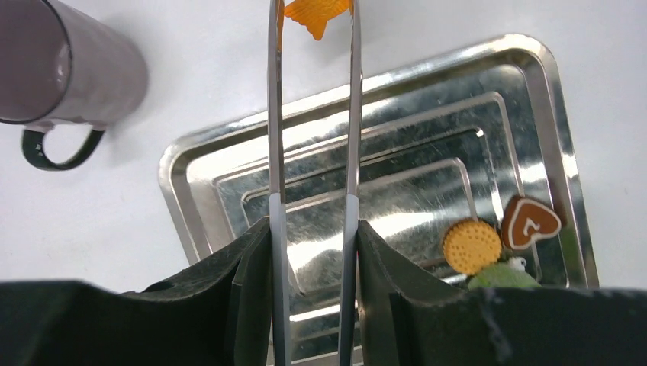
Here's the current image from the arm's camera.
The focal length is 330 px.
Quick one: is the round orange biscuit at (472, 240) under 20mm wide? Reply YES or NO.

NO

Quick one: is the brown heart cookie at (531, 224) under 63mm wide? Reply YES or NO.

YES

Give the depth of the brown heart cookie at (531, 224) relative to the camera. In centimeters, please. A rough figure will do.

28cm

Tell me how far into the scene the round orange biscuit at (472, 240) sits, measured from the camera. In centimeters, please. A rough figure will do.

28cm

